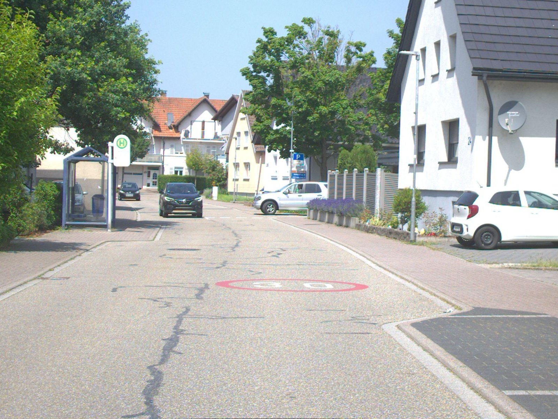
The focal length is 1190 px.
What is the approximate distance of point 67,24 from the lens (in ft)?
122

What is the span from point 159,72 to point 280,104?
25.2 metres

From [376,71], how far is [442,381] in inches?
2337

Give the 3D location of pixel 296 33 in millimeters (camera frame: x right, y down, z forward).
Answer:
(966, -9696, 66246)

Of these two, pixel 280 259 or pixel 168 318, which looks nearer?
pixel 168 318

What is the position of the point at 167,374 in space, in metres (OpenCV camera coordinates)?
(-0.90, 1.32, 9.64)

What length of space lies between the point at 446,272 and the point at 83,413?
1420 cm

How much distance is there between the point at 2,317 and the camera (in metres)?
13.8

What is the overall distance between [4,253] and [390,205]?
64.1 ft

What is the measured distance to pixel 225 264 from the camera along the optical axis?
23008 millimetres

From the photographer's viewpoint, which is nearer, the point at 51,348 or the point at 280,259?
the point at 51,348

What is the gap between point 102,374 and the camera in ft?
32.4

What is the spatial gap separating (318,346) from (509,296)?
20.6 feet

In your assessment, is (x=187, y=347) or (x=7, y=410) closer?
(x=7, y=410)

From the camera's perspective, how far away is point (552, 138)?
103 ft

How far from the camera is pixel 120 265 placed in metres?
22.3

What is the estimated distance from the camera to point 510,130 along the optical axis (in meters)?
31.4

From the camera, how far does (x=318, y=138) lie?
225 feet

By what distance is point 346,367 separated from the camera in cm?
1040

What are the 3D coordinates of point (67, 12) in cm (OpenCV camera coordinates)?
(-673, -623, 3789)

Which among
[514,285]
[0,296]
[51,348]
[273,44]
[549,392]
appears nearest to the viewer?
[549,392]

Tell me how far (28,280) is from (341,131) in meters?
47.3

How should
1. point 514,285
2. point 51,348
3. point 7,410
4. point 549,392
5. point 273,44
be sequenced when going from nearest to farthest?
point 7,410
point 549,392
point 51,348
point 514,285
point 273,44
